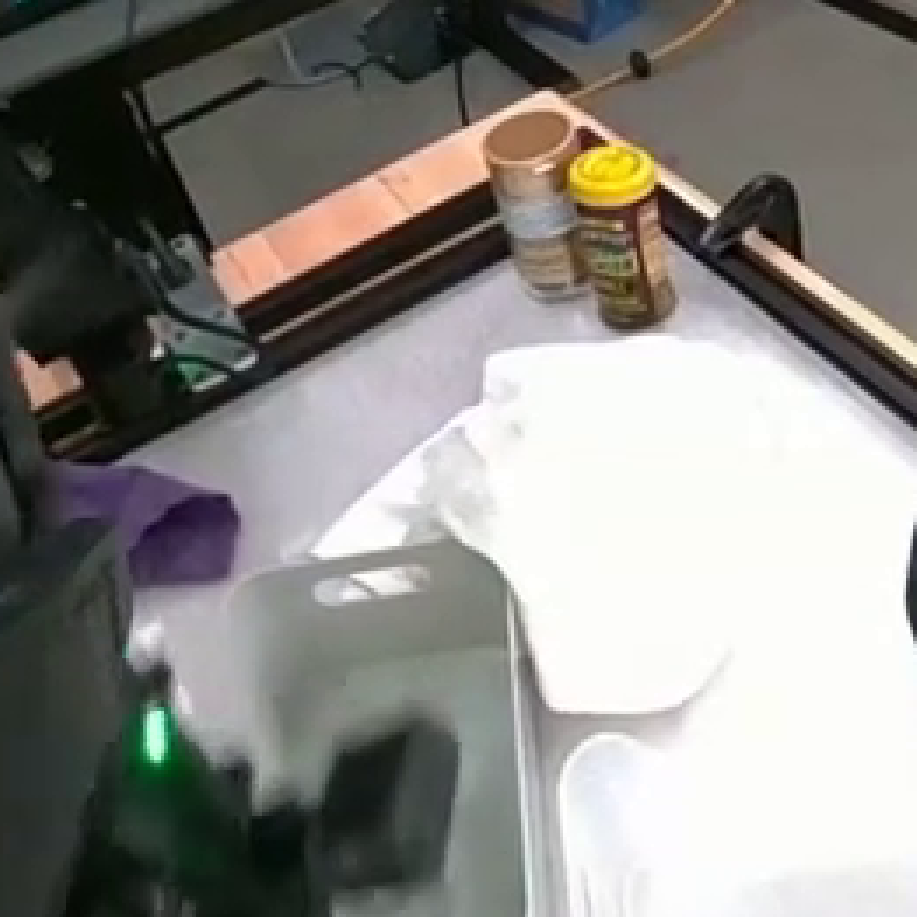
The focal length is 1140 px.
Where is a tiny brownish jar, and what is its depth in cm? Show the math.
Position in the image: (617, 173)
Opposite edges: (574, 243), (661, 230)
Span in pixels = sqrt((661 - 574)**2 + (243 - 230)**2) = 88 px
Physical span ~ 5.2 cm
Distance = focal length * physical span / span in pixels = 1140 * 5.2 / 88 = 67.4 cm
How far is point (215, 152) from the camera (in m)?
2.894
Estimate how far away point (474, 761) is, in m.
0.528
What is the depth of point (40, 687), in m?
0.087
